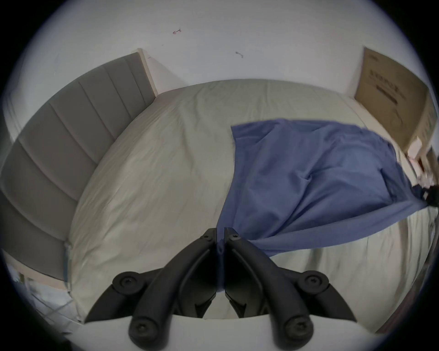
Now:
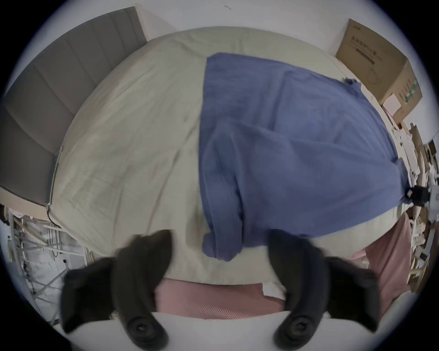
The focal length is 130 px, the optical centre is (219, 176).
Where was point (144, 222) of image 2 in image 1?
out of view
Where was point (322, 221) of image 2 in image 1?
out of view
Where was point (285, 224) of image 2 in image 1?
out of view
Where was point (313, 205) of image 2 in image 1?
out of view
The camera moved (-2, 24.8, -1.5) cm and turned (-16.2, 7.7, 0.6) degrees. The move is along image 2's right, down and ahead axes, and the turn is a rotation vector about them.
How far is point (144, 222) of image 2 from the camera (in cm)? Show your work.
In image 1: out of view, so can't triangulate
Estimated depth ≈ 13.1 cm
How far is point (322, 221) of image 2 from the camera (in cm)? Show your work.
In image 1: out of view, so can't triangulate
Estimated depth ≈ 14.5 cm
